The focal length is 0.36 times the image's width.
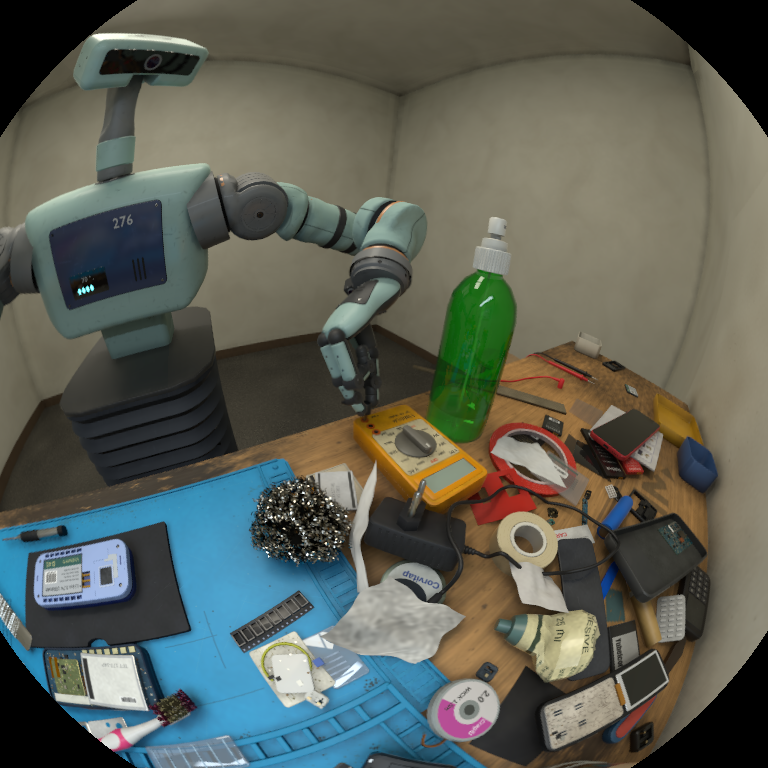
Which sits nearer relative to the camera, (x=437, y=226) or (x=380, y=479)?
(x=380, y=479)

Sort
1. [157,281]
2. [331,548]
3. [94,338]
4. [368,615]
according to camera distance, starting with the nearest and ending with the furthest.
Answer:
[368,615]
[331,548]
[157,281]
[94,338]

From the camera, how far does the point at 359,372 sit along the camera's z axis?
0.237 m

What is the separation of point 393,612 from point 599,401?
0.507 meters

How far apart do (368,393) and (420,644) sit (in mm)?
216

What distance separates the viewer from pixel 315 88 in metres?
1.271

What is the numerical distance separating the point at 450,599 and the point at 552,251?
5.621 ft

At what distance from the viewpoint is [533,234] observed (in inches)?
51.78

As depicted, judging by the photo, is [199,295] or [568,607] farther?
[199,295]

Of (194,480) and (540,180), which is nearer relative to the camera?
(194,480)

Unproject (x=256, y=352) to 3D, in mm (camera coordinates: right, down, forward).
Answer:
(-1108, -274, 2208)

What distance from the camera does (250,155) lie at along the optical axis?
1.384 m

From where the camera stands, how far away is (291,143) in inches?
58.86

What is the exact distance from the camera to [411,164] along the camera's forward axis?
1.874 metres

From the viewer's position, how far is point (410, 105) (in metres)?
1.604

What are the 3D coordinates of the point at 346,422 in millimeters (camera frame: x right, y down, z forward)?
(-42, 43, 307)

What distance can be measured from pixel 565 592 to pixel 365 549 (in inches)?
6.30

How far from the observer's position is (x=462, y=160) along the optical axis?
4.902 feet

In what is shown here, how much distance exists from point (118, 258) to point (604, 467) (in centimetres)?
69.7

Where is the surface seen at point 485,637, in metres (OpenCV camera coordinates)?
(0.066, 0.164, 0.115)

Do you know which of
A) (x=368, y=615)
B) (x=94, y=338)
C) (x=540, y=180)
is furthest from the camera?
(x=94, y=338)

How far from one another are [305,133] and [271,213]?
2157 millimetres

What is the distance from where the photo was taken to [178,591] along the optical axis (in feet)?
0.357
